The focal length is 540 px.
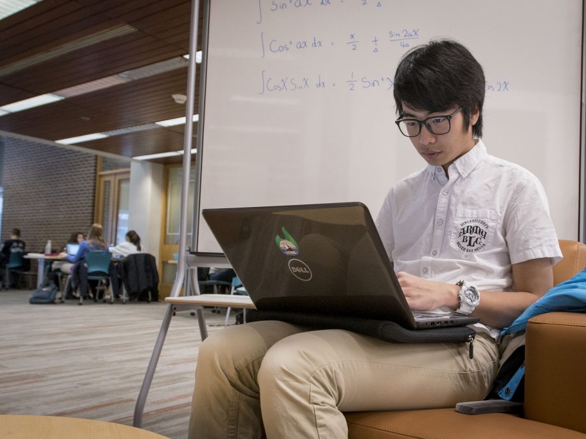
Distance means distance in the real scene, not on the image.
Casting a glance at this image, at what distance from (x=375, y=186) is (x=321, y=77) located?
465mm

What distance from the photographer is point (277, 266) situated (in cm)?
106

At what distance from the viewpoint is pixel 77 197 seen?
1174 centimetres

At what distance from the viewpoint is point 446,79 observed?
1.22 meters

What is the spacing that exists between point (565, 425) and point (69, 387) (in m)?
2.75

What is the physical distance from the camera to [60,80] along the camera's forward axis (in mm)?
6212

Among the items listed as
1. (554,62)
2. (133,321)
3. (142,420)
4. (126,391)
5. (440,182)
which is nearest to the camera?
(440,182)

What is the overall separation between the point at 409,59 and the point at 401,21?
0.71 m

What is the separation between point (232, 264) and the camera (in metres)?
1.16

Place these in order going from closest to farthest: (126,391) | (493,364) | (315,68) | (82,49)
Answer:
(493,364) < (315,68) < (126,391) < (82,49)

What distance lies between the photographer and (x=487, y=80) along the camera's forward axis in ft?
5.80

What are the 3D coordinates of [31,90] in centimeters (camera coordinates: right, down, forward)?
(-323, -159, 660)

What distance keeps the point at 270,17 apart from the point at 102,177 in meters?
10.2

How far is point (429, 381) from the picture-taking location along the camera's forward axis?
1034 millimetres

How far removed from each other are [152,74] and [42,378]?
3.76m

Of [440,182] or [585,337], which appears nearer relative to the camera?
[585,337]

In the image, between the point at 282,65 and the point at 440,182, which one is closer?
the point at 440,182

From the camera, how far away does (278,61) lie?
6.85 ft

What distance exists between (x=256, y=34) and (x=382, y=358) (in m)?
1.54

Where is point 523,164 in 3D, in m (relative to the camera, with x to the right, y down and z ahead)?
(0.73, -0.17, 1.70)

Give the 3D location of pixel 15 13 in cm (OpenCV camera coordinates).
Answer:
(-238, -176, 457)

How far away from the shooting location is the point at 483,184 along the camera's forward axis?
1.29 m

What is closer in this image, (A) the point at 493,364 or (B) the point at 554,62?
(A) the point at 493,364
